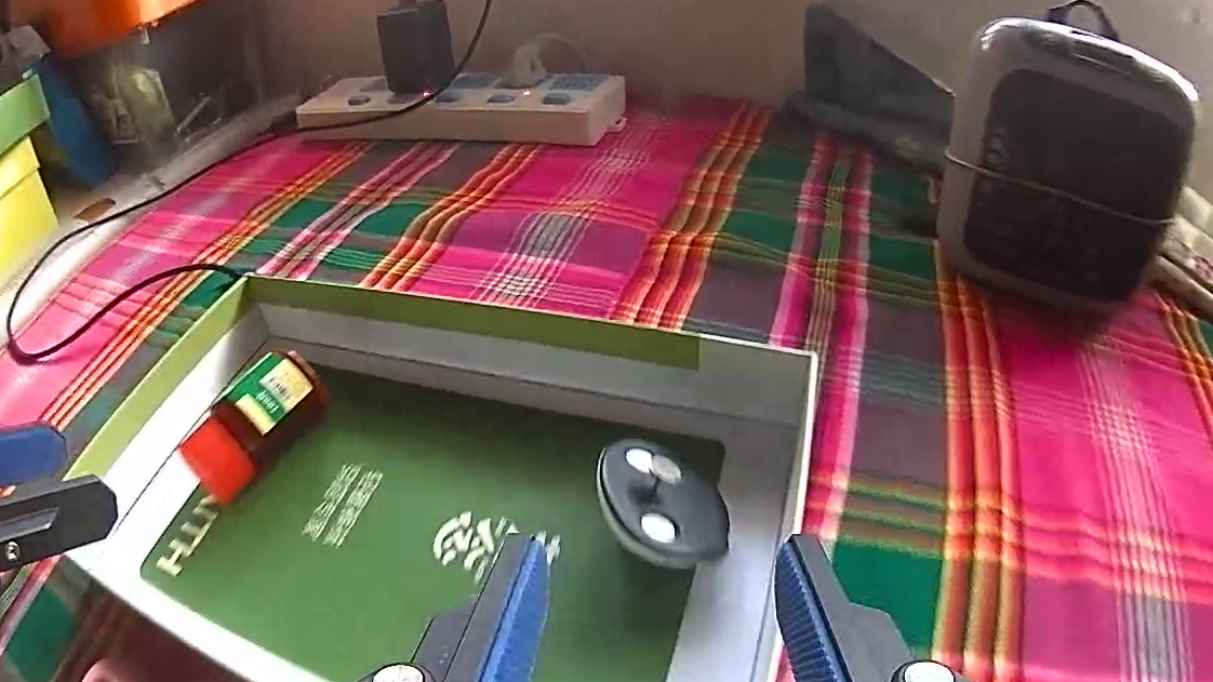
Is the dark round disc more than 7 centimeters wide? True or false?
false
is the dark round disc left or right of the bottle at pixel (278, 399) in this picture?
right
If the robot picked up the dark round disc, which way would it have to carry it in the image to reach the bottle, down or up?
up
